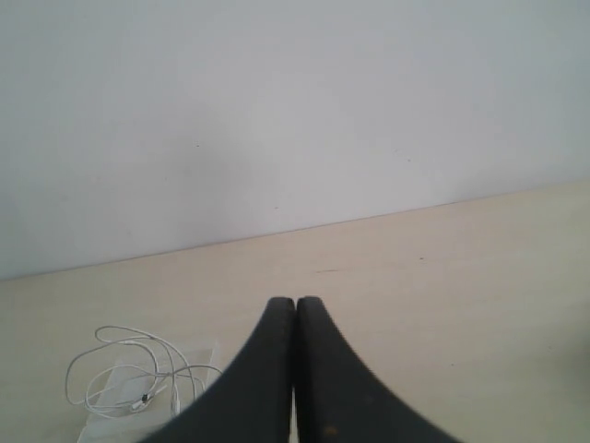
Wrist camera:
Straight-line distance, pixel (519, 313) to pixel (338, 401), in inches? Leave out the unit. 17.0
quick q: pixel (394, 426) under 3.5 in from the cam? Yes
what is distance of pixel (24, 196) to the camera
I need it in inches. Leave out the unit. 28.9
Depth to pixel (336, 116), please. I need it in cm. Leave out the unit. 64.9
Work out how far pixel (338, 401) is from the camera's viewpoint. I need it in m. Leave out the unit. 0.072
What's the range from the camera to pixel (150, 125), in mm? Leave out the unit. 672
